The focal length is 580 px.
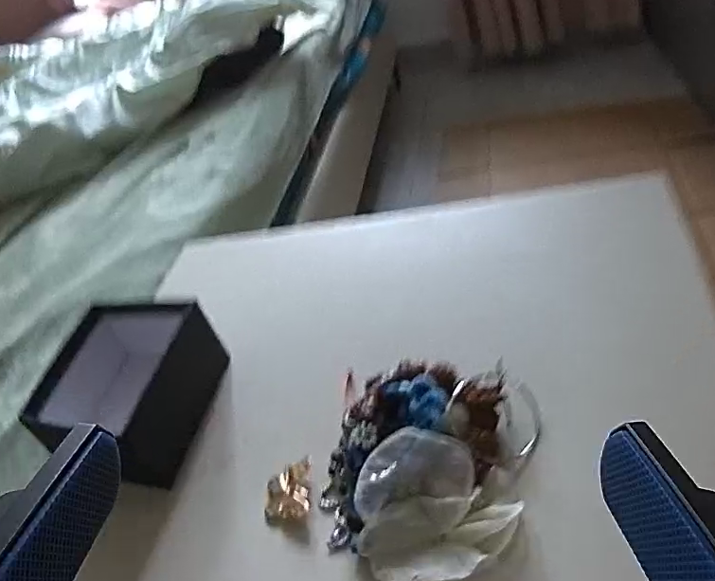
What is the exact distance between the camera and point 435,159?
1.408m

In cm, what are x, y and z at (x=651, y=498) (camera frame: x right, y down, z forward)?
(5.0, 3.6, 8.6)

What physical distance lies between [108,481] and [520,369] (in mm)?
268

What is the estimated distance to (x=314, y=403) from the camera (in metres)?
0.360

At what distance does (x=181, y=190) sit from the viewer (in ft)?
2.229

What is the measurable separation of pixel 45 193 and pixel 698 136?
133.3 centimetres

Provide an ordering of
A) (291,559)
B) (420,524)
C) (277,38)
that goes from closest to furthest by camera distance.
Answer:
(420,524) → (291,559) → (277,38)

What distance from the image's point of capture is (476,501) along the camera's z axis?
0.265 metres

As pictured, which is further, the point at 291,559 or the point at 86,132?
the point at 86,132

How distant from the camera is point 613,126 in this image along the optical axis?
1278 mm

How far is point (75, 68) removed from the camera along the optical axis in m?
1.212

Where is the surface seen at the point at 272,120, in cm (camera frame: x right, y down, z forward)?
(-12.3, -24.4, 81.5)

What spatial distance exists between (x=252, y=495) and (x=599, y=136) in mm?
1232

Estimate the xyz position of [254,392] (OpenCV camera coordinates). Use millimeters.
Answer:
(-69, 69, 383)

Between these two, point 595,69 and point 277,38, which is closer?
point 277,38

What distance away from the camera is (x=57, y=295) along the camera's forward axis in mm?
562

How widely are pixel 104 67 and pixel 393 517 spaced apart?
1.307m

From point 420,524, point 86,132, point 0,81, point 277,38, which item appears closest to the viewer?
point 420,524

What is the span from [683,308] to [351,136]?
0.946 metres

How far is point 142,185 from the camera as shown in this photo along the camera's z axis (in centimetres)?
72.3

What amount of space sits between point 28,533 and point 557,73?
1.762m

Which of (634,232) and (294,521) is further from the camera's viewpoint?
(634,232)

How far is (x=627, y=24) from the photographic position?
1523mm
